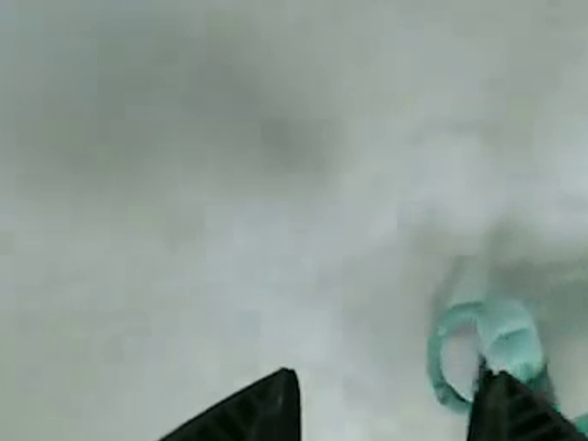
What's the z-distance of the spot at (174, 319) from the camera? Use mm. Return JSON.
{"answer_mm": 167}
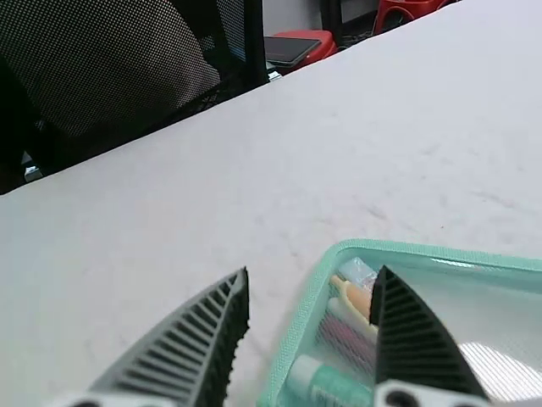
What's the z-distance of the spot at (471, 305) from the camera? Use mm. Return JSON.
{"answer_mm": 212}
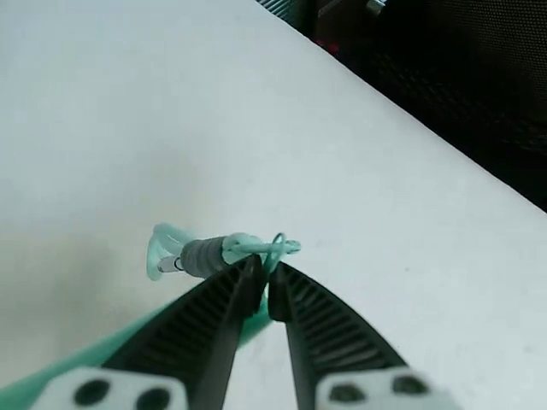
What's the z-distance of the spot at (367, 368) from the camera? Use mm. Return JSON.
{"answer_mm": 85}
